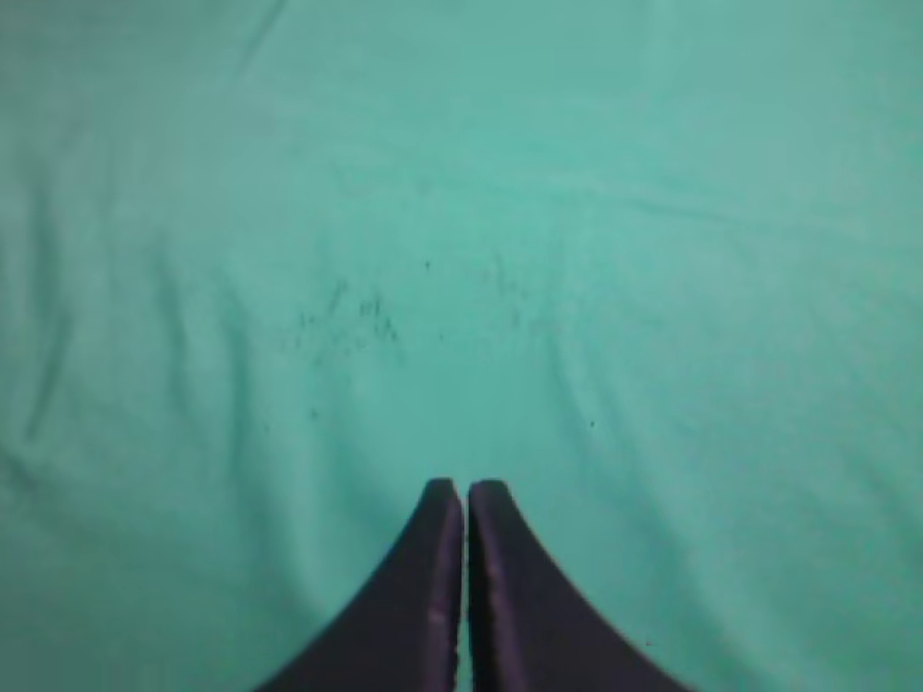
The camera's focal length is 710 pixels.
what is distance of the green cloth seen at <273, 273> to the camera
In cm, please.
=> 35.5 centimetres
